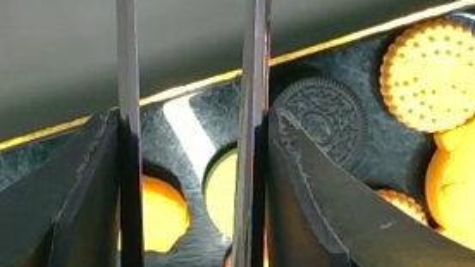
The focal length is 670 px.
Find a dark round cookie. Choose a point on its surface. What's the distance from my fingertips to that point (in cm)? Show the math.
Where the fingertips would meet: pixel (192, 127), depth ≈ 14.9 cm
Dark round cookie: pixel (319, 104), depth ≈ 28.7 cm
Forward = object depth - fingertip depth = 28.7 - 14.9 = 13.8 cm
Right of the fingertips ≈ 5.5 cm
Down from the fingertips ≈ 0.8 cm
Straight-line distance = √(forward² + right² + down²) = √(13.8² + 5.5² + 0.8²) = 14.9 cm
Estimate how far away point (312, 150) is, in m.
0.116
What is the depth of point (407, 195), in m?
0.308
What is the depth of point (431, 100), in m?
0.289
